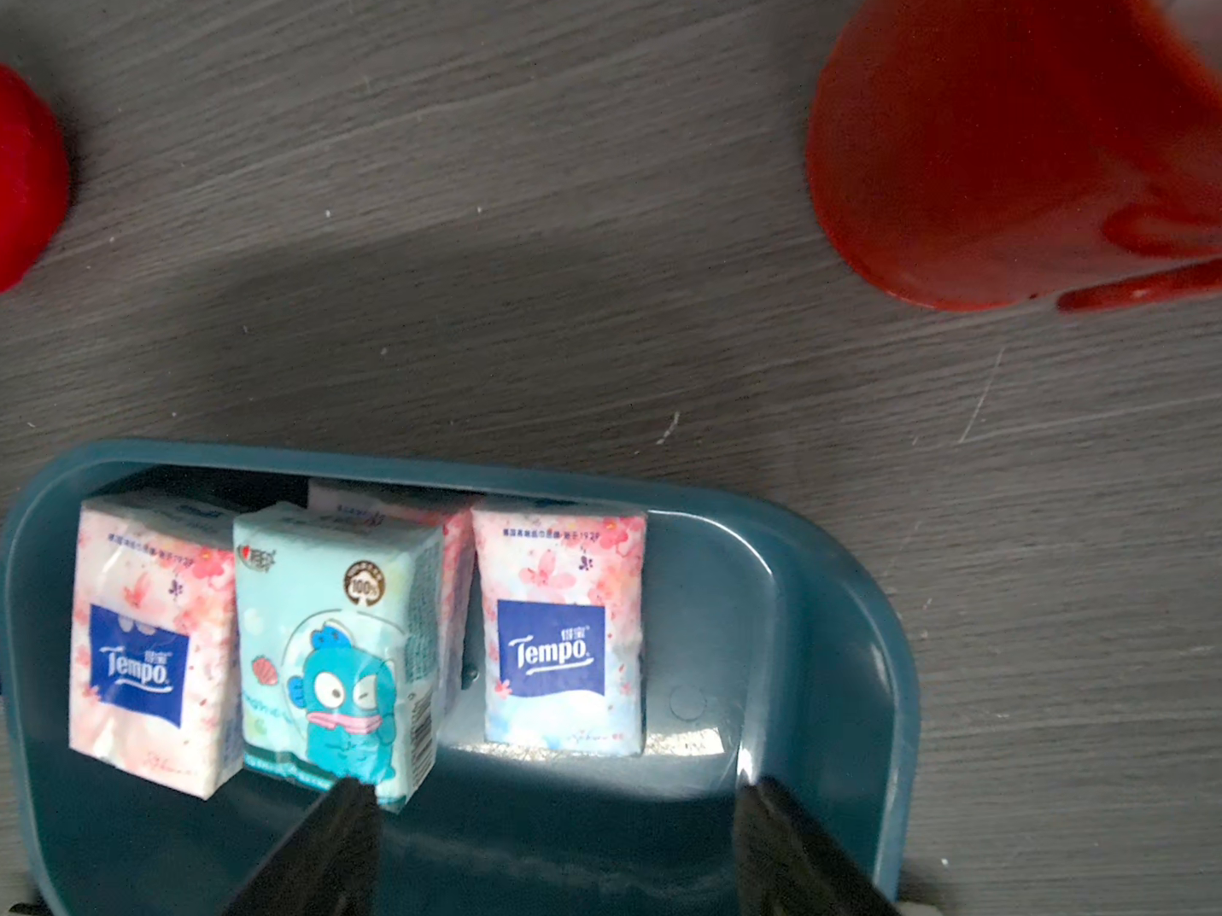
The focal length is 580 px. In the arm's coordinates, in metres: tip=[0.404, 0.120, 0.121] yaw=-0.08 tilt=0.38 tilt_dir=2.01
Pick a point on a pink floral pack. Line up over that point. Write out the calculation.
Pink floral pack: pixel (559, 559)
Where the gripper would land: (628, 625)
Offset right in the picture ~ -0.020 m
Offset up in the picture ~ 0.017 m
Picture right, in the arm's axes = (cos(yaw), sin(yaw)) = (cos(-0.08), sin(-0.08)) = (0.997, -0.080)
Picture up, in the arm's axes = (-sin(yaw), cos(yaw)) = (0.080, 0.997)
Move = offset right * picture right + offset up * picture up = -0.020 * (0.997, -0.080) + 0.017 * (0.080, 0.997) = (-0.019, 0.019) m
New position = tip + move = (0.404, 0.120) + (-0.019, 0.019) = (0.385, 0.139) m
Distance to move = sqrt((-0.019)**2 + 0.019**2) = 0.027 m
Lined up before the move (within 0.02 m)? 0.027 >= 0.02, so no
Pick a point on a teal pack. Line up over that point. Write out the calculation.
Teal pack: pixel (337, 580)
Where the gripper would land: (628, 625)
Offset right in the picture ~ -0.070 m
Offset up in the picture ~ 0.018 m
Picture right, in the arm's axes = (cos(yaw), sin(yaw)) = (cos(-0.08), sin(-0.08)) = (0.997, -0.080)
Picture up, in the arm's axes = (-sin(yaw), cos(yaw)) = (0.080, 0.997)
Move = offset right * picture right + offset up * picture up = -0.070 * (0.997, -0.080) + 0.018 * (0.080, 0.997) = (-0.068, 0.024) m
New position = tip + move = (0.404, 0.120) + (-0.068, 0.024) = (0.336, 0.144) m
Distance to move = sqrt((-0.068)**2 + 0.024**2) = 0.072 m
Lined up before the move (within 0.02 m)? 0.072 >= 0.02, so no
